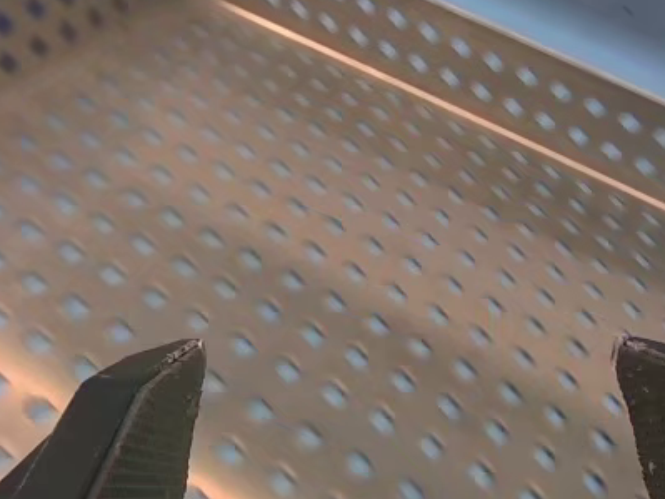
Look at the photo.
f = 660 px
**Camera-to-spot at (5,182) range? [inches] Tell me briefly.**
Maybe 9.4 inches.

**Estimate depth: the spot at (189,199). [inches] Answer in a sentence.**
Its depth is about 9.9 inches.

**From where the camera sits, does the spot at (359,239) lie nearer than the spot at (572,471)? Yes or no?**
no

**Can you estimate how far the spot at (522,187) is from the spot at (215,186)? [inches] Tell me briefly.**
Around 5.3 inches.

